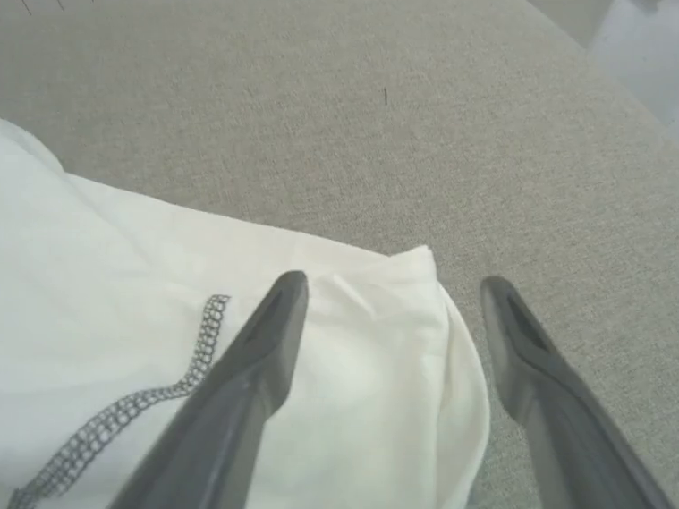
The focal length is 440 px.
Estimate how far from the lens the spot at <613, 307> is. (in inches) The depth is 7.7 inches.
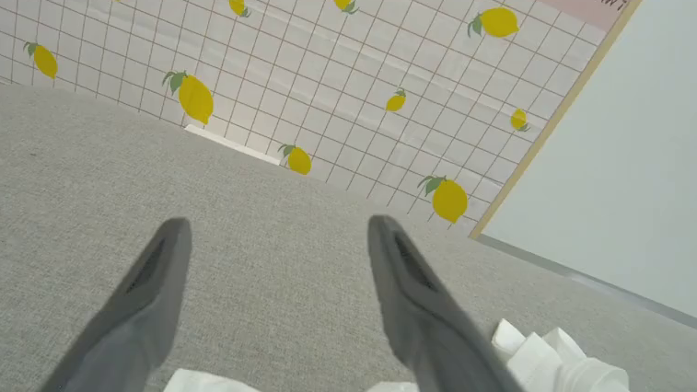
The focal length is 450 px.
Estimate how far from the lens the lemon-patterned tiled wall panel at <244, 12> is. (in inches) The depth is 33.3 inches.
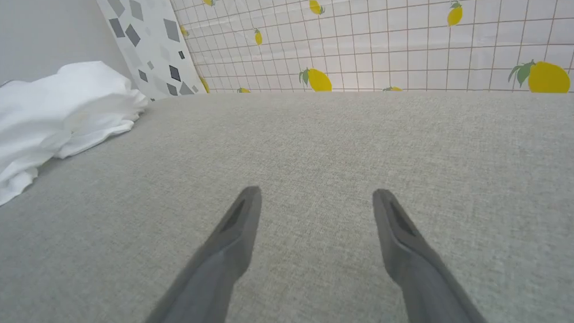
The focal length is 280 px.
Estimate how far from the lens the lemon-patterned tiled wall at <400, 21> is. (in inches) The depth is 27.5 inches.
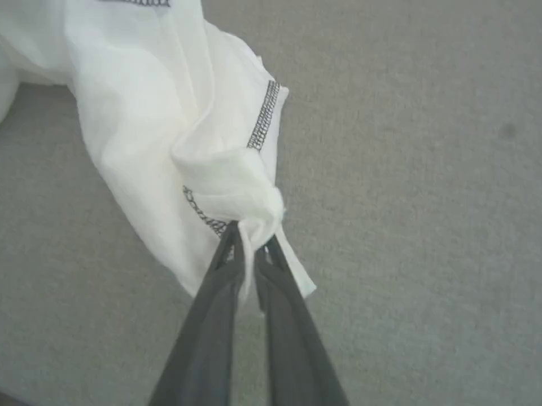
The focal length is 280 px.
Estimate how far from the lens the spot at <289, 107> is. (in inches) The depth is 7.8 inches.
